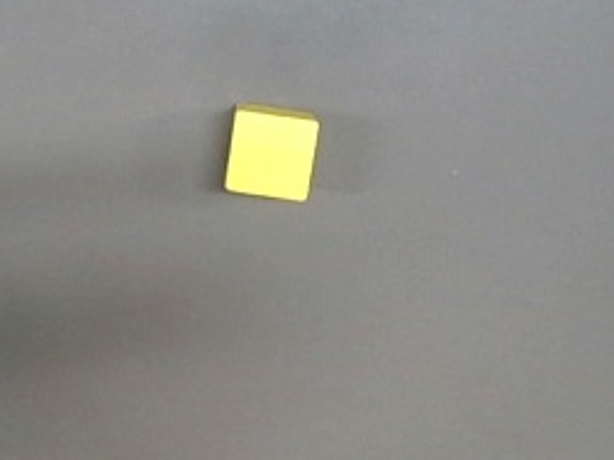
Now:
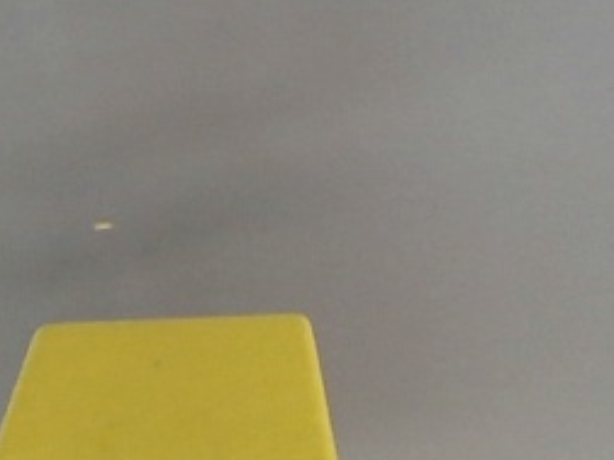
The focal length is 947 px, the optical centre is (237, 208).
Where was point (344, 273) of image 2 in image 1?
[155, 257]
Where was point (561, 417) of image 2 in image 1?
[302, 400]
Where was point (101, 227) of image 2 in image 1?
out of view
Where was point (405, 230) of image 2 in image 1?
[206, 228]
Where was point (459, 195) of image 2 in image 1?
[248, 207]
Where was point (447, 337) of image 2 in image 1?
[224, 320]
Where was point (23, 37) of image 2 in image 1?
out of view
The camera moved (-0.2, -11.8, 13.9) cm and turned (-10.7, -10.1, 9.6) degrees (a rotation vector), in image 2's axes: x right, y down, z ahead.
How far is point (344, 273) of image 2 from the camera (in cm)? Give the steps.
In image 1: (155, 257)
Lens distortion: small
Without the rotation = (155, 257) rotated by (10.7, 10.1, -9.6) degrees = (317, 79)
Parallax in y = 79 - 273 = -194 px
Pixels from centre = 79 - 208 = -129 px
Depth = (focal length * move down - pixels from centre * move ahead) / parallax = (947 * (-11.8) - (-129) * 13.9) / (-194) = (-11174.6 - (-1793.1)) / (-194) = -9381.5 / (-194) = 48.4 cm
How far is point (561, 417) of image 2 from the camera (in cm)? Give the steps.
In image 1: (302, 400)
Lens distortion: small
Without the rotation = (302, 400) rotated by (10.7, 10.1, -9.6) degrees = (487, 196)
Parallax in y = 196 - 417 = -221 px
Pixels from centre = 196 - 208 = -12 px
Depth = (focal length * move down - pixels from centre * move ahead) / parallax = (947 * (-11.8) - (-12) * 13.9) / (-221) = (-11174.6 - (-166.8)) / (-221) = -11007.8 / (-221) = 49.8 cm
